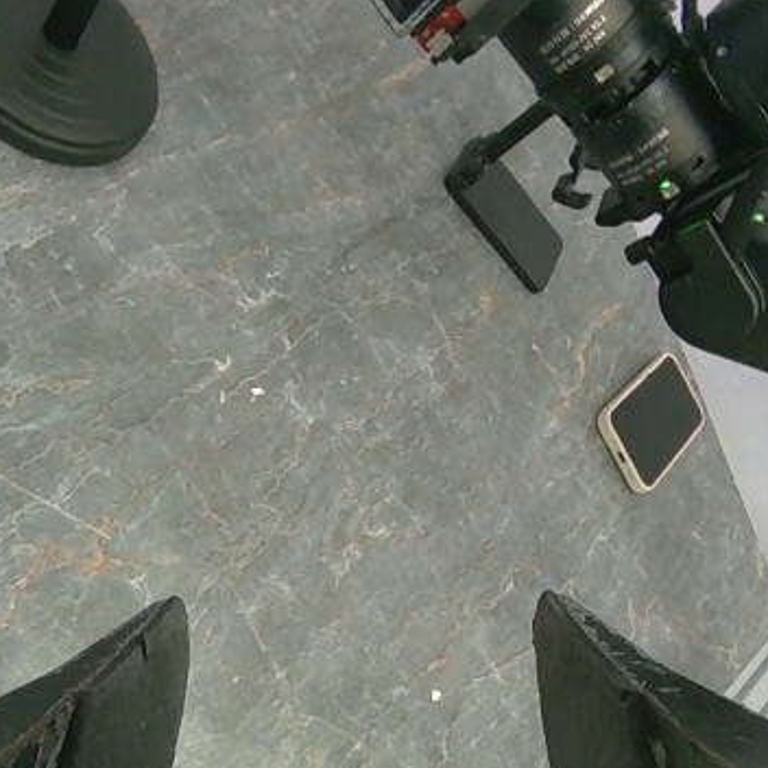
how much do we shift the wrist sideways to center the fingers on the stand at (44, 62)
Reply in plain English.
Laterally, the stand at (44, 62) lies away from the gripper tips by 15.5 centimeters left.

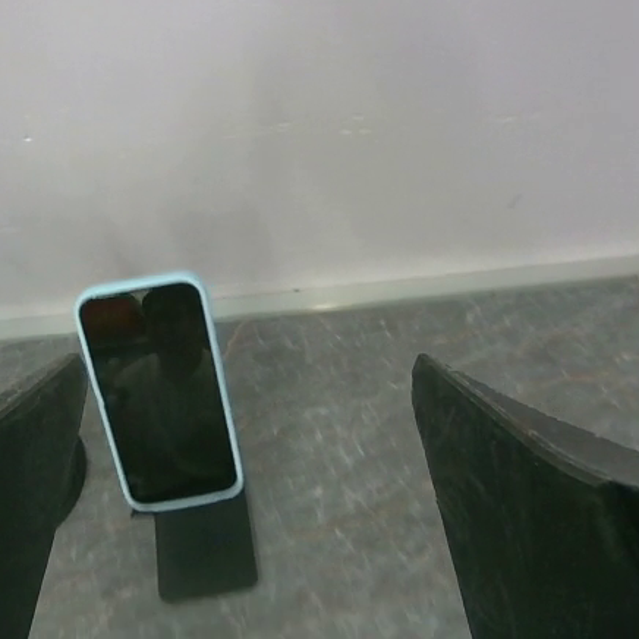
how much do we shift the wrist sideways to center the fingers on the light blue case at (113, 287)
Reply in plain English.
Laterally, the light blue case at (113, 287) lies away from the gripper tips by 7.4 centimeters left.

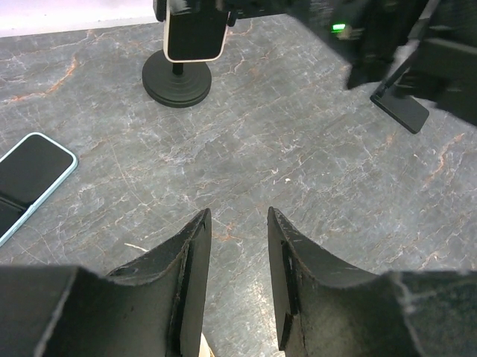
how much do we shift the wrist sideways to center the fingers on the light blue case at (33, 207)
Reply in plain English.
Laterally, the light blue case at (33, 207) lies away from the gripper tips by 26.3 centimeters left.

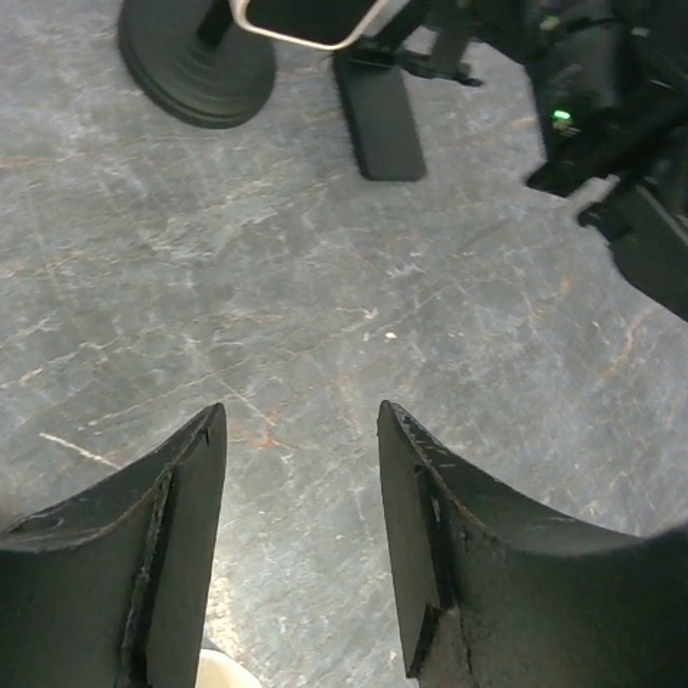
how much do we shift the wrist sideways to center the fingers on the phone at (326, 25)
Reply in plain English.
Laterally, the phone at (326, 25) lies away from the gripper tips by 1.2 centimeters right.

